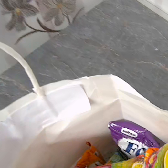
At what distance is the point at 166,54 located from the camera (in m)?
0.516

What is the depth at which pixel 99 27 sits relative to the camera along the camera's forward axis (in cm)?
60.7

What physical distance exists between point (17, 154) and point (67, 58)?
354 mm

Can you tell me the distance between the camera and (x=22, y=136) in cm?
24.3

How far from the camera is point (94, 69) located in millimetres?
540

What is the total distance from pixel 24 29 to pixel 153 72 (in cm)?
34.1

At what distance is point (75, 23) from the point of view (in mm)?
631

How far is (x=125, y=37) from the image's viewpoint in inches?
22.51

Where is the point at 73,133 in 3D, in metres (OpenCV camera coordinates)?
(-0.009, 0.059, 0.289)

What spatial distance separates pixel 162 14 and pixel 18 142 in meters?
0.515

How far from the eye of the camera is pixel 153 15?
0.591m

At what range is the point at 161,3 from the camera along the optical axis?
606 millimetres

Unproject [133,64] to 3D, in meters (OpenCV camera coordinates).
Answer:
(0.124, -0.044, 0.523)

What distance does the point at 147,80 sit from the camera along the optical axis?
492 millimetres

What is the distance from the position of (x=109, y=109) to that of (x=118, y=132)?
0.051 metres

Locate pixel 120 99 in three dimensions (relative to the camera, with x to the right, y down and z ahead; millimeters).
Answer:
(44, 16, 250)
